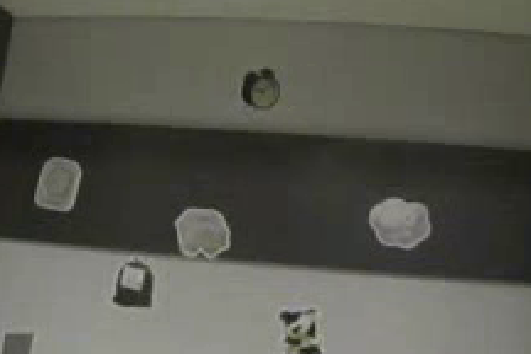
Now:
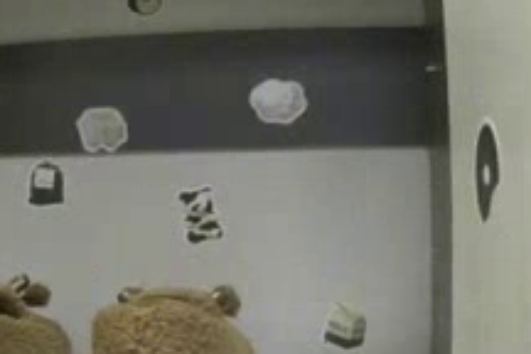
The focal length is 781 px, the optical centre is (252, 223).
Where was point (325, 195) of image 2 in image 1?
[439, 329]
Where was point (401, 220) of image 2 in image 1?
out of view
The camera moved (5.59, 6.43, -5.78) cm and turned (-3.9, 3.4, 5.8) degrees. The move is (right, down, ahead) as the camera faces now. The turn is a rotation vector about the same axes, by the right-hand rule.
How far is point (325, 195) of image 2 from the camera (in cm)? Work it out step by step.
Match in image 1: (439, 329)
Lens distortion: too large to triangulate
Depth by eye ≈ 67.6 cm
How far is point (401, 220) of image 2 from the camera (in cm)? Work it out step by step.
Match in image 1: out of view, so can't triangulate
Depth by eye ≈ 67.2 cm
